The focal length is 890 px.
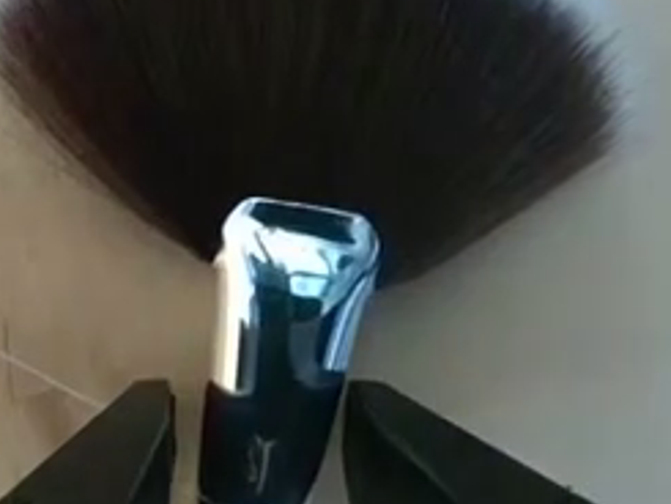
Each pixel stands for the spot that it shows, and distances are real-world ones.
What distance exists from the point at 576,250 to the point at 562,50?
2.5 centimetres

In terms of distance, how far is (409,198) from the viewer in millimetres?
103

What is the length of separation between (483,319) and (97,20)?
58mm

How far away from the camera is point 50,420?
0.099m

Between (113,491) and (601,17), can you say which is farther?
(601,17)

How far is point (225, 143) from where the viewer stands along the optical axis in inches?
3.85

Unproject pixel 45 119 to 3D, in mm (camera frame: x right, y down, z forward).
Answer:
(-32, -15, 95)

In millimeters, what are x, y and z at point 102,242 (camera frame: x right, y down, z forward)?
(-27, -1, 99)

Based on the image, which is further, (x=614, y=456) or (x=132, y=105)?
(x=614, y=456)

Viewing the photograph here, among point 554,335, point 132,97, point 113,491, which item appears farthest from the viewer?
point 554,335

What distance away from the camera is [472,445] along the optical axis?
0.089 metres

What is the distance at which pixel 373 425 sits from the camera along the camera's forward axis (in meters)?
0.096

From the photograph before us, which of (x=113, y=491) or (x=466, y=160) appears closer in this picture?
(x=113, y=491)

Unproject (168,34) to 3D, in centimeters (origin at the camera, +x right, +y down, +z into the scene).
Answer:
(-1.8, -2.4, 9.5)

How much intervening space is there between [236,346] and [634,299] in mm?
53

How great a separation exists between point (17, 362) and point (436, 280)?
0.167 feet

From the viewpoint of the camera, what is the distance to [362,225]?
0.329ft

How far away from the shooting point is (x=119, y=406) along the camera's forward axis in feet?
0.309

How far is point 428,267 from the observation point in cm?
10.9

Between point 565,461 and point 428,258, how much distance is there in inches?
1.32

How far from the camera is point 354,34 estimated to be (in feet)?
0.325

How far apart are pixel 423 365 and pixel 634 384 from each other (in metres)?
0.029

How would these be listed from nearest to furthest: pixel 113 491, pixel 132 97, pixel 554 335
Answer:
pixel 113 491
pixel 132 97
pixel 554 335
